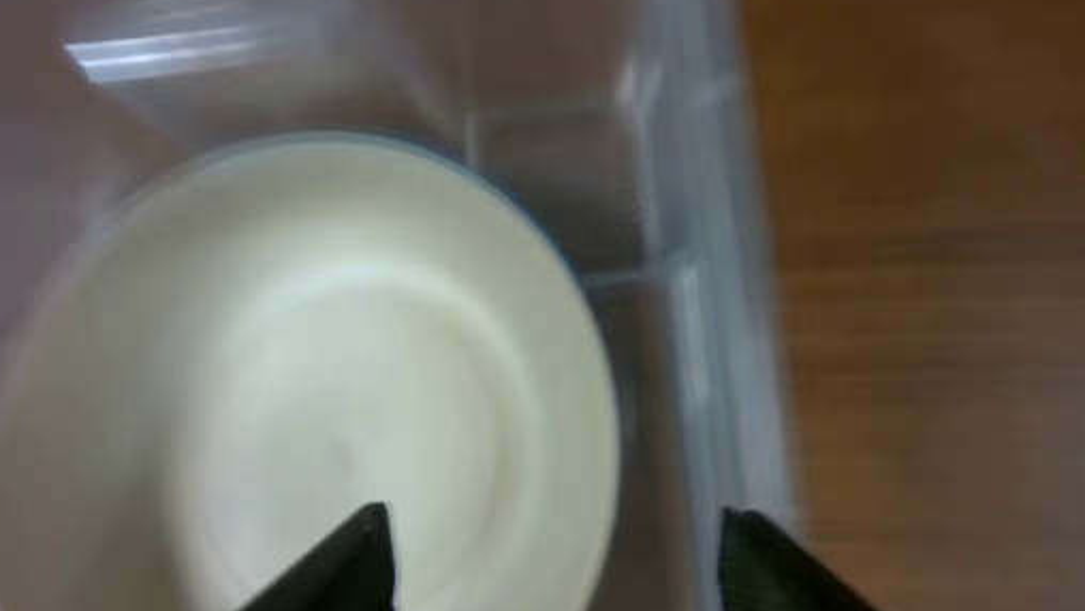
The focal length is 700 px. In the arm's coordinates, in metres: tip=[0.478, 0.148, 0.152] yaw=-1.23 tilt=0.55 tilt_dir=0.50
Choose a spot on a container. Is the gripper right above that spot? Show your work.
Container: at (133, 33)
Where the gripper would land: (610, 452)
Error right in the picture ~ -0.218 m
Error up in the picture ~ 0.169 m
Picture right, in the arm's axes = (cos(yaw), sin(yaw)) = (cos(-1.23), sin(-1.23)) = (0.334, -0.942)
Picture up, in the arm's axes = (-sin(yaw), cos(yaw)) = (0.942, 0.334)
Move = error right * picture right + error up * picture up = -0.218 * (0.334, -0.942) + 0.169 * (0.942, 0.334) = (0.086, 0.262) m
New position = tip + move = (0.478, 0.148) + (0.086, 0.262) = (0.564, 0.410) m
Distance to move = sqrt(0.086**2 + 0.262**2) = 0.276 m
Lined up (within 0.02 m)? 0.276 >= 0.02, so no
